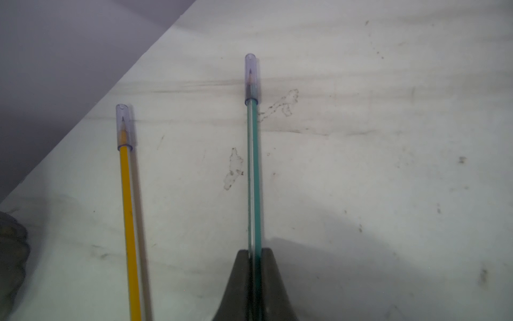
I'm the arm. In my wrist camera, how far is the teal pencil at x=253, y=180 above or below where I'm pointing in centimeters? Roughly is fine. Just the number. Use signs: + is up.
+2

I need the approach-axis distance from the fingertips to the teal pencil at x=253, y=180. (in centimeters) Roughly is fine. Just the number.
3

